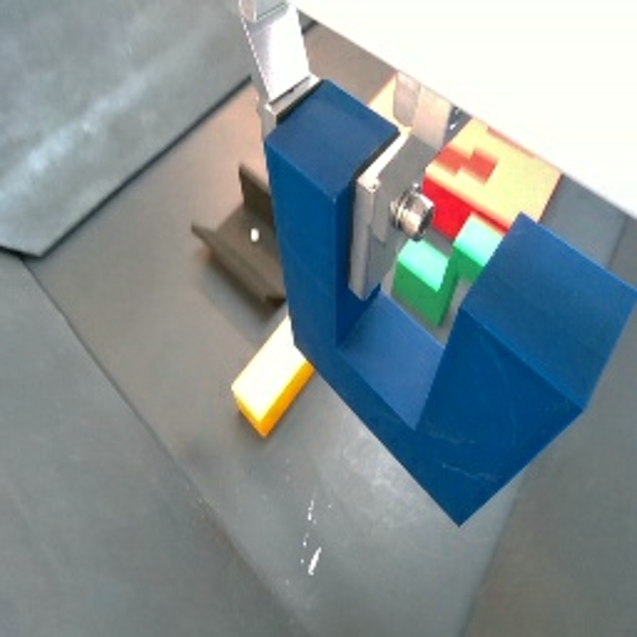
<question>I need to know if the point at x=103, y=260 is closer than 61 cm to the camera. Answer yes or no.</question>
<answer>Yes.</answer>
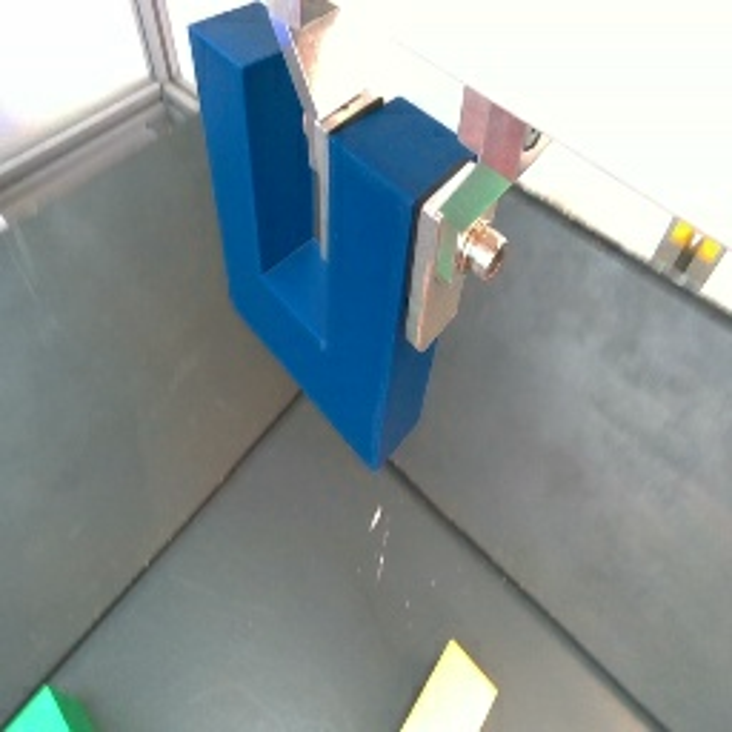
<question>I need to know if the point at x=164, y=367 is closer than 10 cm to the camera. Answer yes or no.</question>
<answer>No.</answer>
